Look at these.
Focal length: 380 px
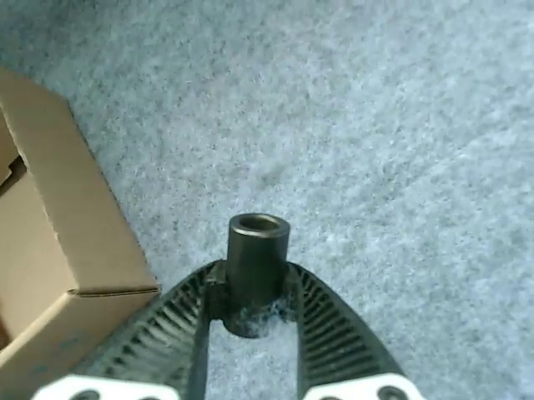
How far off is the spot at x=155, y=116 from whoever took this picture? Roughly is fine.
about 210mm
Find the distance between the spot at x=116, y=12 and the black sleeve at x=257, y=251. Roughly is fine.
about 210mm
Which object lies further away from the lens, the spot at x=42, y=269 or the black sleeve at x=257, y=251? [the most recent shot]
the spot at x=42, y=269
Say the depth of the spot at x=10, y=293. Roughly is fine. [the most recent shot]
about 228mm
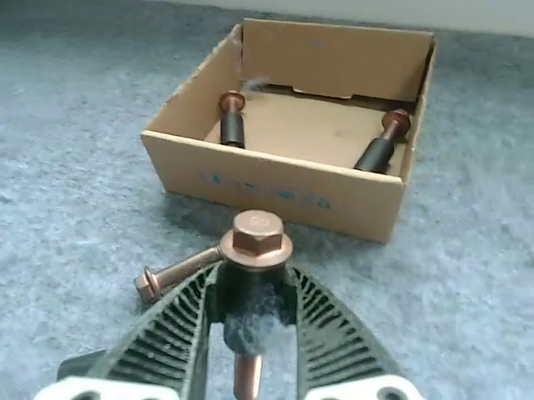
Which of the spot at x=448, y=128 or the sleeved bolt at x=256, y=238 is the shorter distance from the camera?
the sleeved bolt at x=256, y=238
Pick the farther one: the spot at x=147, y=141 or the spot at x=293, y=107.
the spot at x=293, y=107
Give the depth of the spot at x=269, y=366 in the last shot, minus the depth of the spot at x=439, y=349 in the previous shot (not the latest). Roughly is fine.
41mm
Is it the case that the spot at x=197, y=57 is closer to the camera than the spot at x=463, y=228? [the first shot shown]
no
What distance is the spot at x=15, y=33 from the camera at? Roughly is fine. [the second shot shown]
about 464mm
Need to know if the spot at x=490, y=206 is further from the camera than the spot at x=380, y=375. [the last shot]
yes
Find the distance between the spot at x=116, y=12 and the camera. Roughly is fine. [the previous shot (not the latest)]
about 237mm
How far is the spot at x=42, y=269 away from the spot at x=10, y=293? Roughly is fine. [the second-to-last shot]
about 30mm
